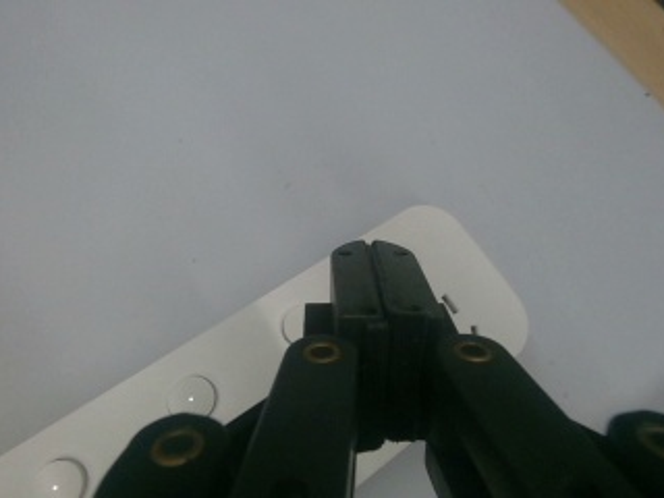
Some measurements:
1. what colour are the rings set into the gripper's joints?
brassy gold
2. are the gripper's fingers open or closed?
the gripper's fingers are closed together.
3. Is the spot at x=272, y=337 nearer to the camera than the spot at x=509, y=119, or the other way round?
the spot at x=272, y=337
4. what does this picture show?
a dark robot gripper over a long white object with rounded corners and round clear spots, lying on a pale surface.
